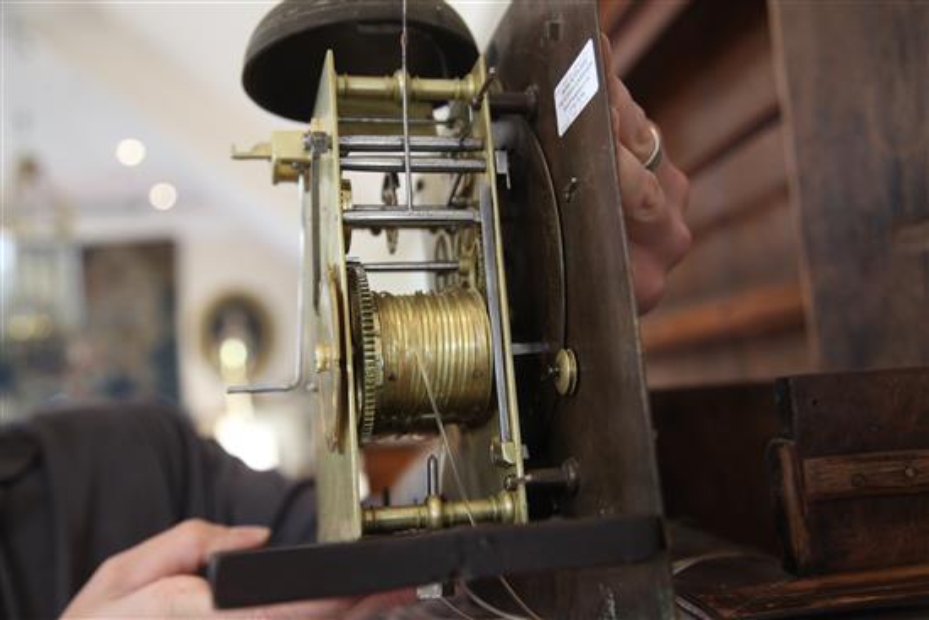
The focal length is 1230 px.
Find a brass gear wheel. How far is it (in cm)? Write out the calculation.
Location: (365, 350)
Edges: (360, 266), (370, 440)
Size in the image = √((370 - 360)² + (440 - 266)²) = 174 px
Physical size ≈ 6.5 cm
Depth = focal length · physical size / size in the image = 1230 · 6.5 / 174 = 45.9 cm
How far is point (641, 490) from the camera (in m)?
0.406
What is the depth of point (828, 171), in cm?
67.6
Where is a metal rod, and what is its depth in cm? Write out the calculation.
Location: (494, 313)
Edges: (483, 184), (504, 441)
Size in the image = √((504 - 483)² + (441 - 184)²) = 258 px
Physical size ≈ 9.8 cm
Depth = focal length · physical size / size in the image = 1230 · 9.8 / 258 = 46.7 cm
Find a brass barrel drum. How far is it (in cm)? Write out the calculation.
Location: (419, 358)
Edges: (358, 266), (450, 423)
Size in the image = √((450 - 358)² + (423 - 266)²) = 182 px
Physical size ≈ 7.0 cm
Depth = focal length · physical size / size in the image = 1230 · 7.0 / 182 = 47.3 cm
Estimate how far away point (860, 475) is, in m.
0.474
